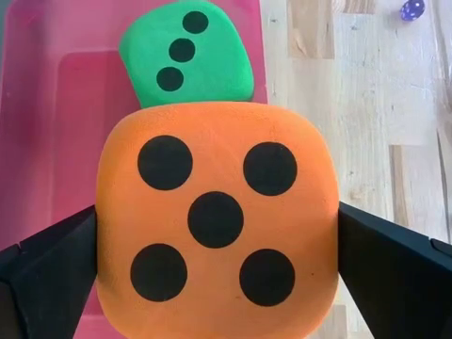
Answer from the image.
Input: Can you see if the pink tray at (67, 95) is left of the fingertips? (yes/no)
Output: Yes
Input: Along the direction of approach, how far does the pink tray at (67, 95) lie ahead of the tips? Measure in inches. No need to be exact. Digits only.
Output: 7
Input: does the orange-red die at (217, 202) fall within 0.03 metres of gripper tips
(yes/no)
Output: Yes
